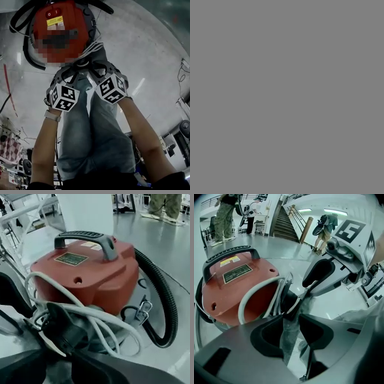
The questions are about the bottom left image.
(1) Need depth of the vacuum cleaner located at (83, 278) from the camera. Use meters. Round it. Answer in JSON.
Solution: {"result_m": 0.14}
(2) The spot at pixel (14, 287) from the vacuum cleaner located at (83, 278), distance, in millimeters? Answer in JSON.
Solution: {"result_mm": 110}
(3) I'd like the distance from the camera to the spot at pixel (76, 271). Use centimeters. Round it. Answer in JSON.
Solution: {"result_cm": 16}
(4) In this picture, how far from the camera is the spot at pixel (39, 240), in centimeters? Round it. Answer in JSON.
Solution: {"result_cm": 120}
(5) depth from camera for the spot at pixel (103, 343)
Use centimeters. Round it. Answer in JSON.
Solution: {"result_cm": 13}
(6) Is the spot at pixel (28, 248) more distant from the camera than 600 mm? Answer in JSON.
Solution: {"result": true}
